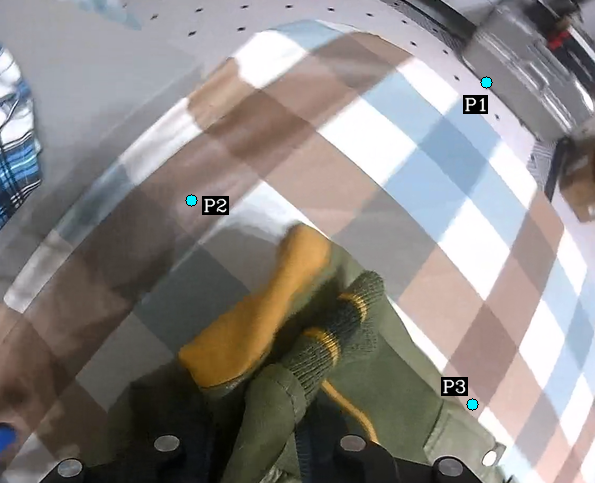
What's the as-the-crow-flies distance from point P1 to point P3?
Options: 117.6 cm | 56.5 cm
117.6 cm
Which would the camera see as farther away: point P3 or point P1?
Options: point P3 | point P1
point P1
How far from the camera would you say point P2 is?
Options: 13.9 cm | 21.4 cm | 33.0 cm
21.4 cm
